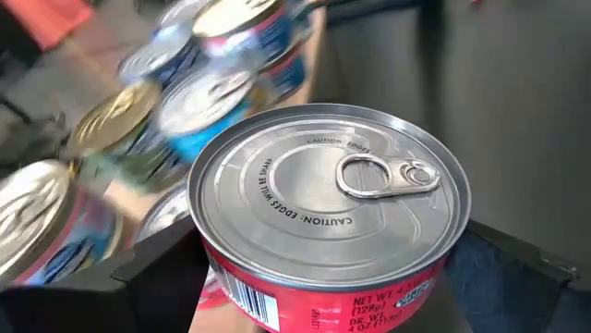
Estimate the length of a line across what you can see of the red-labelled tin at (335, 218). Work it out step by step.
True span ≈ 7.6 cm
Opposite edges: (194, 218), (468, 218)
Apparent span = 468 - 194 = 274 px
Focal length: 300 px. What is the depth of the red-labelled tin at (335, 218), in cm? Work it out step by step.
Distance = focal length × true span / apparent span = 300 × 7.6 / 274 = 8.3 cm
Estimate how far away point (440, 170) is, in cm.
9.8
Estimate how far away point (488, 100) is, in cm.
39.2
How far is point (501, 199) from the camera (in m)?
0.31
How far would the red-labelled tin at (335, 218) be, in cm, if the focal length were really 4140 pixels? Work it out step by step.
Distance = focal length × true span / apparent span = 4140 × 7.6 / 274 = 114.8 cm
